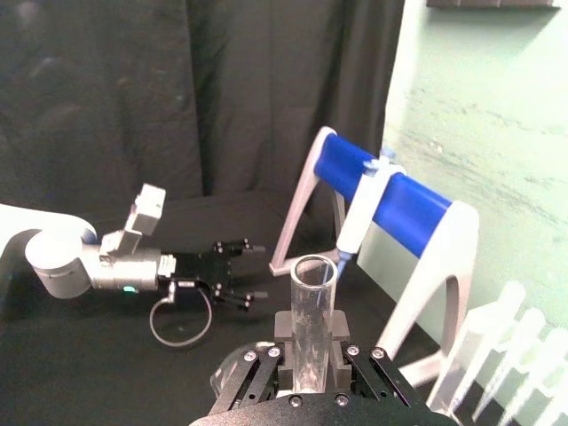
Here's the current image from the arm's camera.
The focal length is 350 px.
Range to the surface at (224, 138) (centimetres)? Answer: It's roughly 85.9 centimeters from the lens.
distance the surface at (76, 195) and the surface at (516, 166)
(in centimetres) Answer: ~92.3 centimeters
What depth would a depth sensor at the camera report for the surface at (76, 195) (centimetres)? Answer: It's roughly 78.2 centimeters from the lens.
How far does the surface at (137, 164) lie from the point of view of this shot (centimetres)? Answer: Roughly 79.6 centimeters from the viewpoint.
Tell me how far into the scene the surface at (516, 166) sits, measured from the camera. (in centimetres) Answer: 66.6 centimeters or so.
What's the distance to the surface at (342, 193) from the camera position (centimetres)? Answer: About 50.7 centimeters.
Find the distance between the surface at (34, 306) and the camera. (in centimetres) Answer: The depth is 53.8 centimeters.
